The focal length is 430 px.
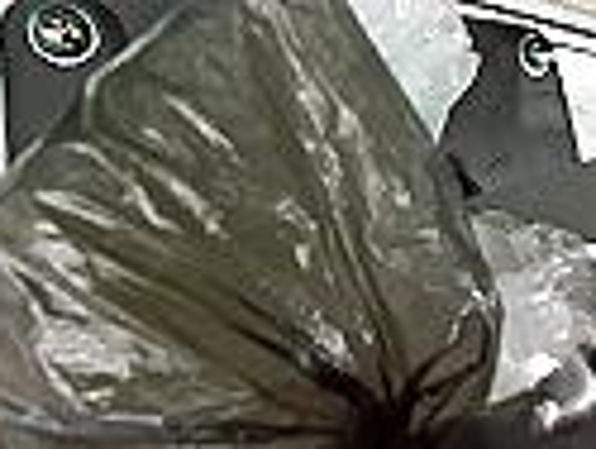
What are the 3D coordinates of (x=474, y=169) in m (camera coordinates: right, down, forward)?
(0.216, -0.067, 0.513)

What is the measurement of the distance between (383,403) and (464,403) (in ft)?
0.075

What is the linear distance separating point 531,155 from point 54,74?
1.760 ft

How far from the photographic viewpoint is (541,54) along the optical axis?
1.807 ft

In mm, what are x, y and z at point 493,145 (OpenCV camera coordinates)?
(246, -99, 526)

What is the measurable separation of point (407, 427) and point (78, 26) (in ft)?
1.391

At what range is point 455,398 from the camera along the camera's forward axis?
0.385ft

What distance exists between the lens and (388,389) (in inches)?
4.69

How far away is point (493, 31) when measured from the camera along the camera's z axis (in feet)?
1.762

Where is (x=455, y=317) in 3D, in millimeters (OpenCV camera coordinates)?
(45, 27, 122)

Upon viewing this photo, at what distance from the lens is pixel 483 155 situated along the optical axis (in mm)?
520

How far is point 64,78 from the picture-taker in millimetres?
387

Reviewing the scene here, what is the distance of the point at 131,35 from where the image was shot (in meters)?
0.405

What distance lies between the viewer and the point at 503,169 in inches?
20.77

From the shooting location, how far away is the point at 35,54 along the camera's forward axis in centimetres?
38.6
